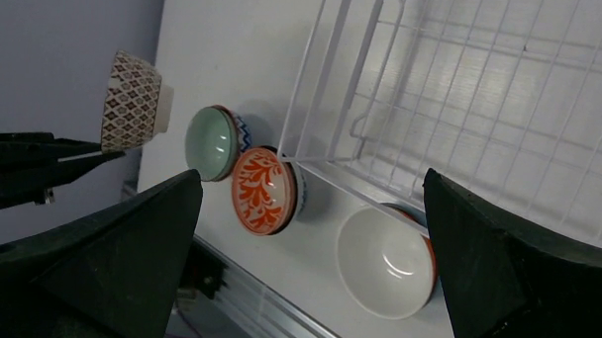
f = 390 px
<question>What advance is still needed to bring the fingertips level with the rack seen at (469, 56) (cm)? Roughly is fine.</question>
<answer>~24 centimetres</answer>
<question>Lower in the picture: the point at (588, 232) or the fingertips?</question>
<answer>the point at (588, 232)</answer>
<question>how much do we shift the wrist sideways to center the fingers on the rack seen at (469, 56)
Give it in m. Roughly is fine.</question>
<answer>0.16 metres right</answer>
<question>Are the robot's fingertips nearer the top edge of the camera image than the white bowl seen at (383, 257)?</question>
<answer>yes</answer>
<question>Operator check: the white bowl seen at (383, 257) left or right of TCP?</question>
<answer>right</answer>
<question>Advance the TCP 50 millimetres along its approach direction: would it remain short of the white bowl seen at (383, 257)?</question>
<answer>yes</answer>
